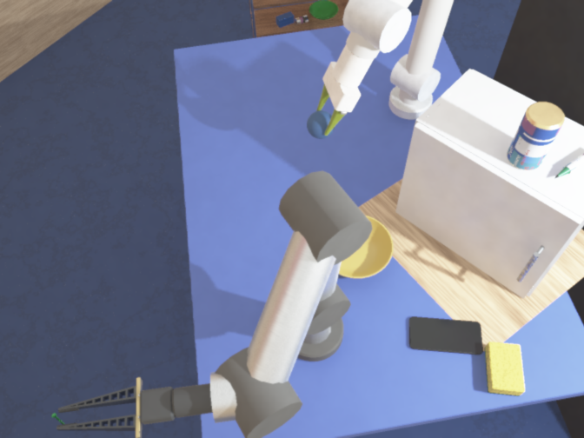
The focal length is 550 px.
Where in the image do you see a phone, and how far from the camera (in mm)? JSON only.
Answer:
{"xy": [445, 335], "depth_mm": 1205}

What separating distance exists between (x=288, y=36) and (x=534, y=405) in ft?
5.205

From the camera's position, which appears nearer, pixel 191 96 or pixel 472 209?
pixel 472 209

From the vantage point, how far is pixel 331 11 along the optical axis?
9.103 ft

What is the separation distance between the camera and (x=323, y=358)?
46.53 inches

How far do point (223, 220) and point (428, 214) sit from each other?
50.5 cm

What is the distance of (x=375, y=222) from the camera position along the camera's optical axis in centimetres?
132.6

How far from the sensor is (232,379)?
0.851 metres

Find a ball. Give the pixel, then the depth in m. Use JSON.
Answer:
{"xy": [319, 124], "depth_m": 1.276}

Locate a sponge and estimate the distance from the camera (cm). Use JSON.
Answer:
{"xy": [504, 368], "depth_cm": 113.4}

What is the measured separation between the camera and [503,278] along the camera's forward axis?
4.114 ft

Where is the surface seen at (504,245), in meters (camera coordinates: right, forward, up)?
(0.451, 1.174, -0.056)

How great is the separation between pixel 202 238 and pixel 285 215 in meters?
0.559

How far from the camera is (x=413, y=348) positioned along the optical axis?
3.923ft

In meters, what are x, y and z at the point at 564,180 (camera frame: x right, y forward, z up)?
(0.511, 1.038, 0.073)

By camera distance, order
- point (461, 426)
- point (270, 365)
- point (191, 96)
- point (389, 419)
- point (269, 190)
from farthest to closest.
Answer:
point (461, 426)
point (191, 96)
point (269, 190)
point (389, 419)
point (270, 365)

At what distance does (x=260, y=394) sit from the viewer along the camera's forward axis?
2.725 feet

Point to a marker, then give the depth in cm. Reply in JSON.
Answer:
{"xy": [578, 162], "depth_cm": 103.8}

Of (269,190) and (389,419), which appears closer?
(389,419)

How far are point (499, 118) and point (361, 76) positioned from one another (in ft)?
0.966

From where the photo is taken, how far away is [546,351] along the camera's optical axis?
3.895ft
